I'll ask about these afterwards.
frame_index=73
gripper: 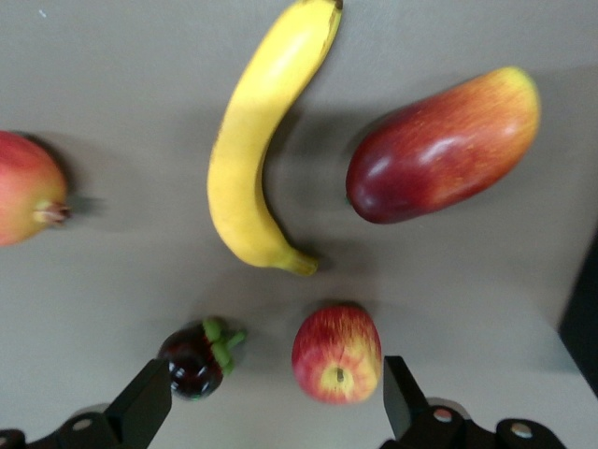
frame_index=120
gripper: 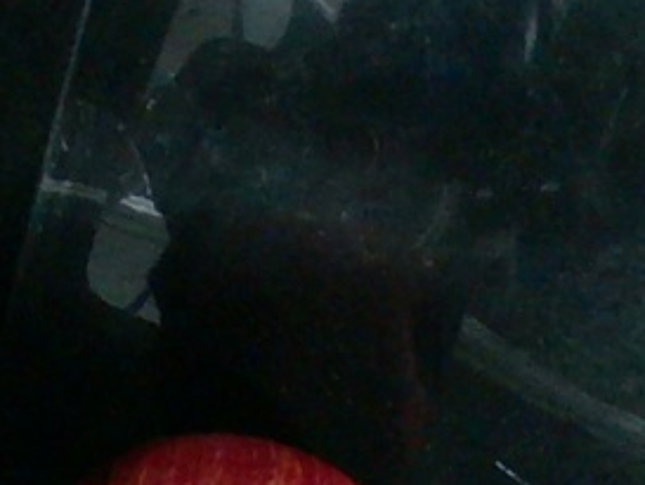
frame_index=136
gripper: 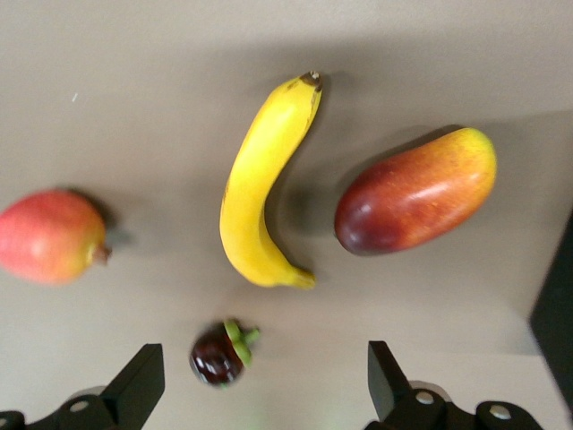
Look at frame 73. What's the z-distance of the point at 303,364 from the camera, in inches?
10.6
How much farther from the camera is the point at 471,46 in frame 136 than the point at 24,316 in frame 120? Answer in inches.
1.4
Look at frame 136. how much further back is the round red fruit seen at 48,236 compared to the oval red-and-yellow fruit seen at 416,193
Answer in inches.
1.9
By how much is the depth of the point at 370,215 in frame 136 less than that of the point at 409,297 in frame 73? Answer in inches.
2.8
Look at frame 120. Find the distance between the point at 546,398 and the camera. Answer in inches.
7.0
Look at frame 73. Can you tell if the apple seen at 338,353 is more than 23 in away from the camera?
no
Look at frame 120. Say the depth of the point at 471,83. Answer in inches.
6.0
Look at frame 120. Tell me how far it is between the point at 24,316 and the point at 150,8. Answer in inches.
2.8
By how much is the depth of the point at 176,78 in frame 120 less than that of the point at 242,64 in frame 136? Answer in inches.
3.2
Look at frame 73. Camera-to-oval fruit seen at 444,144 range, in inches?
7.6
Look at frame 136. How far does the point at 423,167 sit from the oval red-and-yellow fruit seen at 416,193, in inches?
0.7
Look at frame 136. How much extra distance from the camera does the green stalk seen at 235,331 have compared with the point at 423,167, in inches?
5.7
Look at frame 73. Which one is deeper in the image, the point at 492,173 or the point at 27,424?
point at 27,424
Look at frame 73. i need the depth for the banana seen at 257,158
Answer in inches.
8.9
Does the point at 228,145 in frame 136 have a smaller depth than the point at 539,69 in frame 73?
no
